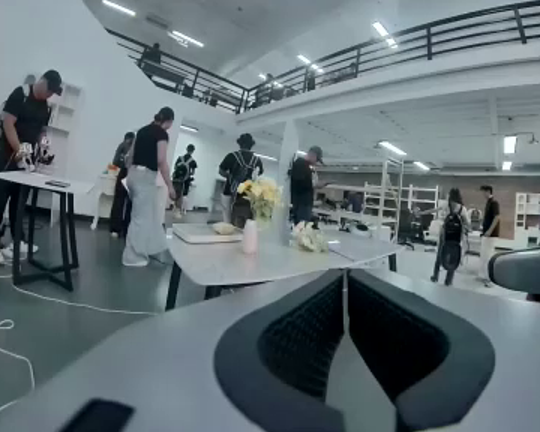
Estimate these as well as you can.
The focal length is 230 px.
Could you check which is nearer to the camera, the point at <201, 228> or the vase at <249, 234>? vase at <249, 234>
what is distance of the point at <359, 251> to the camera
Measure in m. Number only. 1.01
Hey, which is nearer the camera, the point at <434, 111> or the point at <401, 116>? point at <434, 111>
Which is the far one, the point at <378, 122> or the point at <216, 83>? point at <216, 83>
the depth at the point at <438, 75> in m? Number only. 1.74
